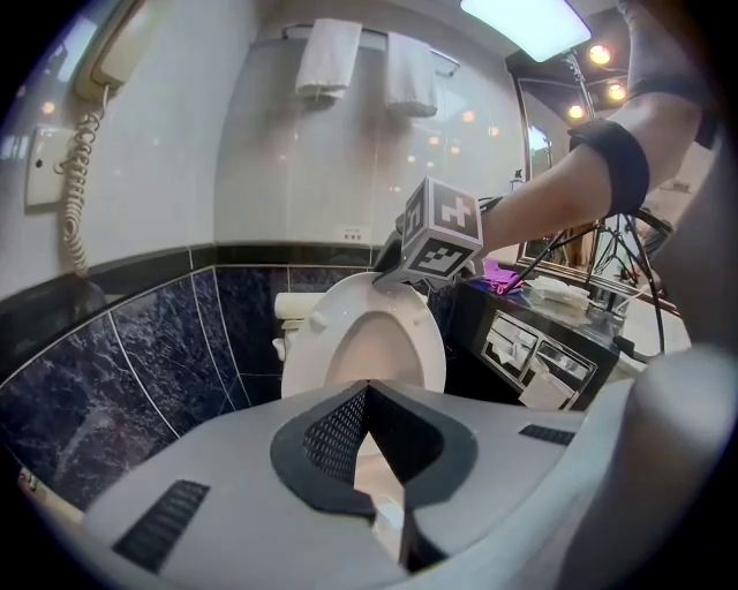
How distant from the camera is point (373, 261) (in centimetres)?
51.5

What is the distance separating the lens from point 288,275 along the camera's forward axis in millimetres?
477

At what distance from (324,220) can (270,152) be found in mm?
246

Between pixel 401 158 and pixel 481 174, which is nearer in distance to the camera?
pixel 401 158

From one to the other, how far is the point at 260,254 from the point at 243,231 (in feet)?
0.261

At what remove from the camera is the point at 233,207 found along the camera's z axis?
1.256 feet

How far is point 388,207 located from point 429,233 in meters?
0.387

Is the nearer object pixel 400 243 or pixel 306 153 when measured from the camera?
pixel 400 243

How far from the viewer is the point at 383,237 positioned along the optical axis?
1.648ft

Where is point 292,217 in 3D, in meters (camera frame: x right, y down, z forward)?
(-0.197, -0.204, 0.430)

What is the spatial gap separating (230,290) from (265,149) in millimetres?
418

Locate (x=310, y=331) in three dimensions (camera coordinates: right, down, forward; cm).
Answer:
(-10.2, 7.3, 31.3)

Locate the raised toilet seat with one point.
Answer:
(302, 345)

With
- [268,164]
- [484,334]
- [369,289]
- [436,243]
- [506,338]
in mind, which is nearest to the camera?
[436,243]

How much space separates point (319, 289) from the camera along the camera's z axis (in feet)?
1.675

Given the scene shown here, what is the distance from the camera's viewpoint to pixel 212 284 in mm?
413

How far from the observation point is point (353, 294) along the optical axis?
0.331m

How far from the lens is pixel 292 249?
17.93 inches
